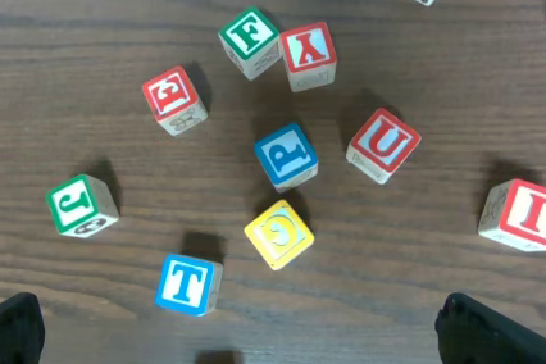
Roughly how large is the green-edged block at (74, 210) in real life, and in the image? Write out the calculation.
Real size: about 3.8 cm
Endpoints: (54, 221), (109, 193)
Apparent size = sqrt((109 - 54)^2 + (221 - 193)^2) = 62 px
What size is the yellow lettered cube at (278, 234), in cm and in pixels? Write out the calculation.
Real size: about 3.1 cm
Endpoints: (262, 213), (296, 257)
Apparent size = sqrt((296 - 262)^2 + (257 - 213)^2) = 56 px
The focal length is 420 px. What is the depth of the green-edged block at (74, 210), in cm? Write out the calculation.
Depth = focal length * real size / apparent size = 420 * 3.8 / 62 = 25.7 cm
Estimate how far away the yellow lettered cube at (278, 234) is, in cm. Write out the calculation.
Depth = focal length * real size / apparent size = 420 * 3.1 / 56 = 23.2 cm
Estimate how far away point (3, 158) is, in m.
0.314
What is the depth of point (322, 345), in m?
0.248
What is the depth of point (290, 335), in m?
0.253
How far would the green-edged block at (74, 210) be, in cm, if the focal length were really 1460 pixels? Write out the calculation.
Depth = focal length * real size / apparent size = 1460 * 3.8 / 62 = 89.5 cm
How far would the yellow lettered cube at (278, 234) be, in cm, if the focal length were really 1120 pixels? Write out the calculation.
Depth = focal length * real size / apparent size = 1120 * 3.1 / 56 = 62.0 cm
